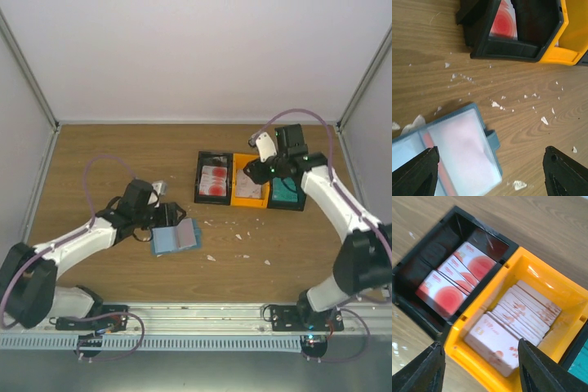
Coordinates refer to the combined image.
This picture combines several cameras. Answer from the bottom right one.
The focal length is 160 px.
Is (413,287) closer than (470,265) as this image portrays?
Yes

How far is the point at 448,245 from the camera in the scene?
272mm

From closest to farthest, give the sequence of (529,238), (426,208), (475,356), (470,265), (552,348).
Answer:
(552,348) → (475,356) → (470,265) → (529,238) → (426,208)

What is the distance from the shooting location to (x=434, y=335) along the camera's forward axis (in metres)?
0.227

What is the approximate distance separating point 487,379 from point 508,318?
9.6 centimetres

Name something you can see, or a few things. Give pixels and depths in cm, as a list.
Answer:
- tray [415, 308]: 23.3 cm
- credit cards [513, 323]: 25.8 cm

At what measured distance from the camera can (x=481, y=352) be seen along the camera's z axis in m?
0.244

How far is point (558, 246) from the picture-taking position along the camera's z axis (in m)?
0.303

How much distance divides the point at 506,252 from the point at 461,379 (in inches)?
8.09

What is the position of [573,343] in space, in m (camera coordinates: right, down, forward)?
(0.095, 0.057, 0.186)

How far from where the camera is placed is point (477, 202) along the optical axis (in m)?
0.333

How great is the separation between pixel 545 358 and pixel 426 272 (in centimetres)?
24.7

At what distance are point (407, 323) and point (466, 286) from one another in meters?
0.124

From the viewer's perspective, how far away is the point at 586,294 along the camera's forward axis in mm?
201

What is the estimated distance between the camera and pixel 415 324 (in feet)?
0.885

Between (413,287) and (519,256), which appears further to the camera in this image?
(413,287)

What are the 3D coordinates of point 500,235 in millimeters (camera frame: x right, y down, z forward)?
(14, -83, 225)

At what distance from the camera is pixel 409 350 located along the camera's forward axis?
259 mm
